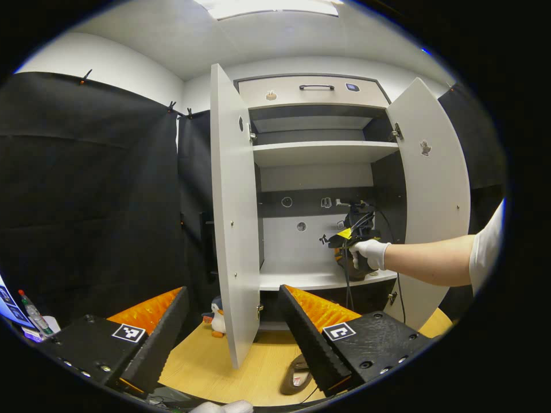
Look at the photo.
farther from viewpoint the spot at pixel (224, 163) vs the spot at pixel (117, 221) = The spot at pixel (117, 221)
the spot at pixel (272, 186)-the white-and-grey shoe cabinet at (325, 155) closer to camera = The white-and-grey shoe cabinet at (325, 155)
spatial distance the spot at pixel (319, 184) to the white-and-grey shoe cabinet at (325, 155) = 0.18 m
camera-nearest of the spot at pixel (189, 213) and the spot at pixel (319, 184) = The spot at pixel (319, 184)
the spot at pixel (199, 234) depth estimate = 1.14 m
the spot at pixel (101, 125) depth value = 0.51 m
